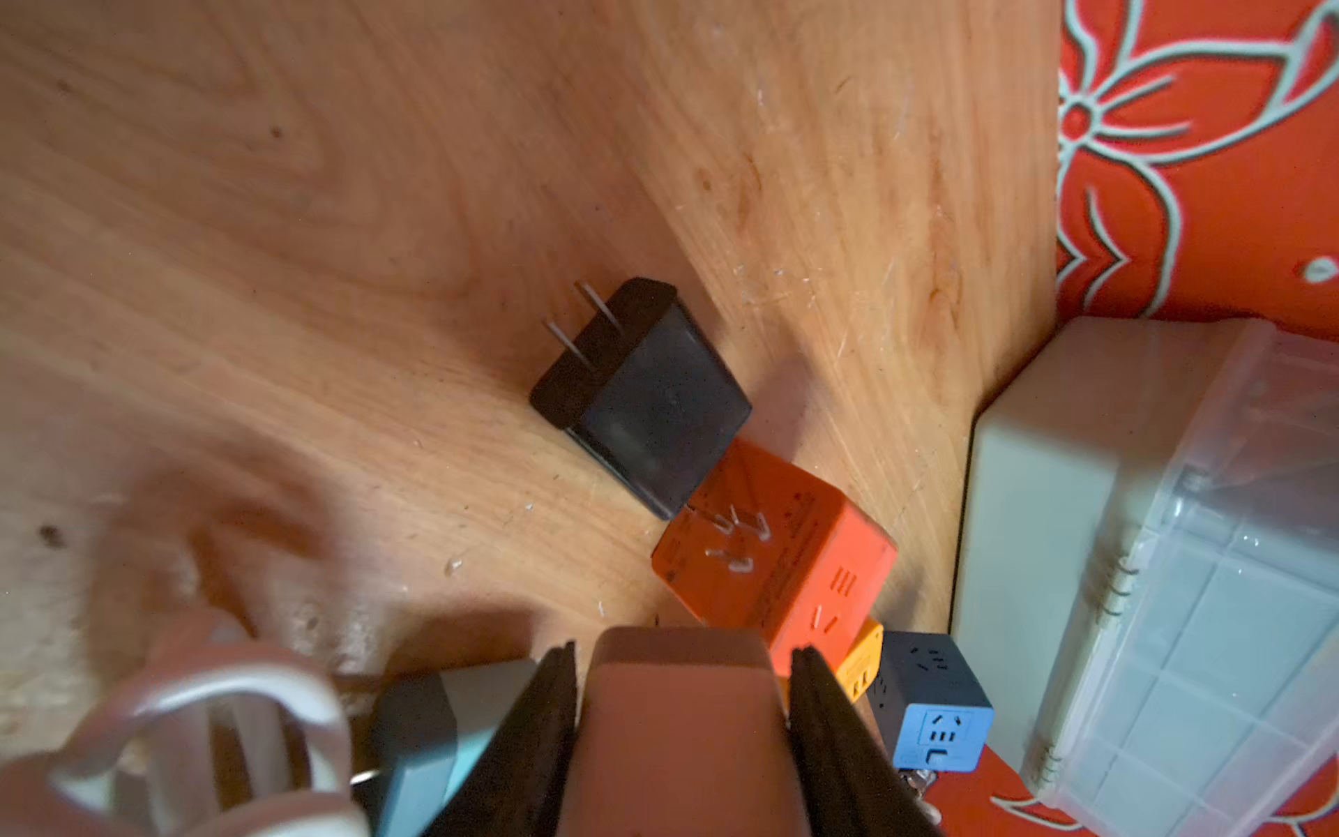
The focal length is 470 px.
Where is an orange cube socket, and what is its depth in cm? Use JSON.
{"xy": [775, 559], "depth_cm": 15.4}
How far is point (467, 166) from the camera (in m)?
0.11
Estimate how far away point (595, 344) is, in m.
0.13
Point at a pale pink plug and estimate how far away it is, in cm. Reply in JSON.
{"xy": [681, 723], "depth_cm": 7.6}
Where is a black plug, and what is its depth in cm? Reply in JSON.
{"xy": [643, 395], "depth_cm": 12.9}
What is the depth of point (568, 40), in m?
0.12
